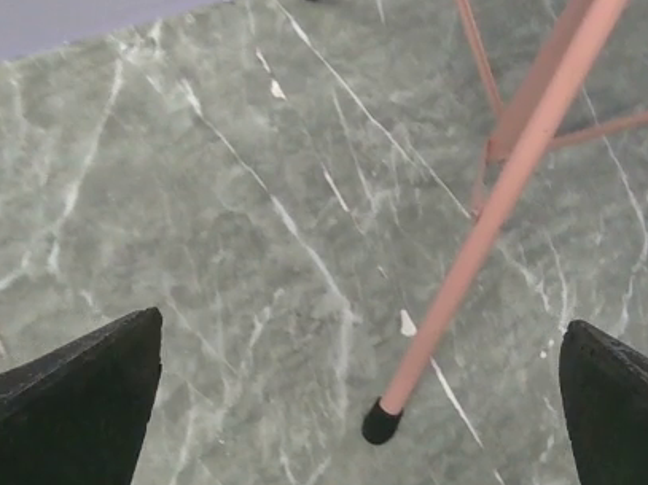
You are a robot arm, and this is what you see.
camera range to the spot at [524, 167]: 30.3 centimetres
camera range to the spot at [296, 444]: 40.1 centimetres
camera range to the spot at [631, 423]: 10.1 centimetres
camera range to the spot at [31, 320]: 41.6 centimetres
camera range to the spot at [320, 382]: 41.7 centimetres
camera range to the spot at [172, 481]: 38.7 centimetres
